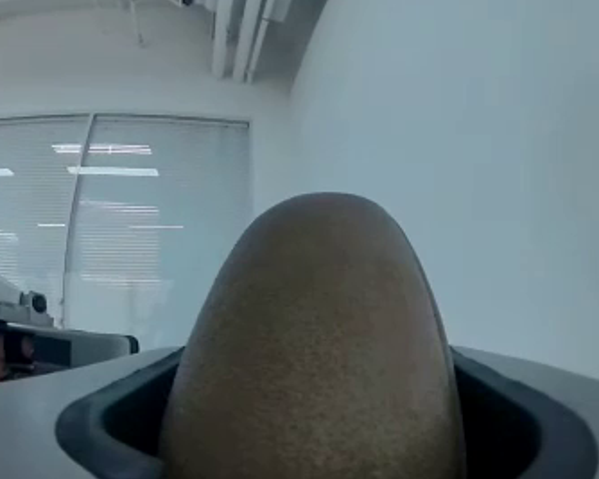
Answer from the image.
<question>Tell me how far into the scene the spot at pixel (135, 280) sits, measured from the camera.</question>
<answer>Close to 142 centimetres.</answer>
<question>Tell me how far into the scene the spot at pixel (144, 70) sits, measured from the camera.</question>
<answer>Close to 169 centimetres.</answer>
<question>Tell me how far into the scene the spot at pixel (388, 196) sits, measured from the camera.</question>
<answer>Close to 79 centimetres.</answer>
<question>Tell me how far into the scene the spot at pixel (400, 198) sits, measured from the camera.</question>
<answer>Close to 74 centimetres.</answer>
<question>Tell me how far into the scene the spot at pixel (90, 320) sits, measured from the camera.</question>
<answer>Close to 131 centimetres.</answer>
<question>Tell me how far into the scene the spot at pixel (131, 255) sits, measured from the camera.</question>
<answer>Close to 144 centimetres.</answer>
